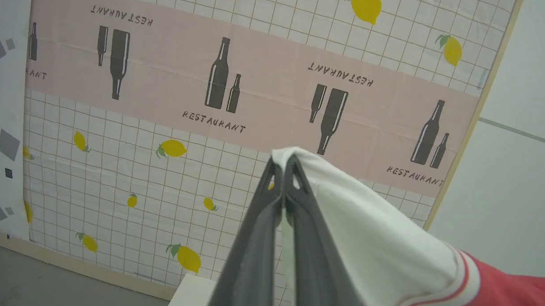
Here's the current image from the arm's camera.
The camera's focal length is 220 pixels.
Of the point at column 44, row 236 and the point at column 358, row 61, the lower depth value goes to the point at column 358, row 61.
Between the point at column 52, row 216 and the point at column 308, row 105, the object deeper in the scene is the point at column 52, row 216.
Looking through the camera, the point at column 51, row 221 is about 686 millimeters away.
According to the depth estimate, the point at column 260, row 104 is 572 millimeters from the camera.
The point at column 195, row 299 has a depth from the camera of 641 millimeters.
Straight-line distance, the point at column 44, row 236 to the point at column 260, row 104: 854 millimeters.
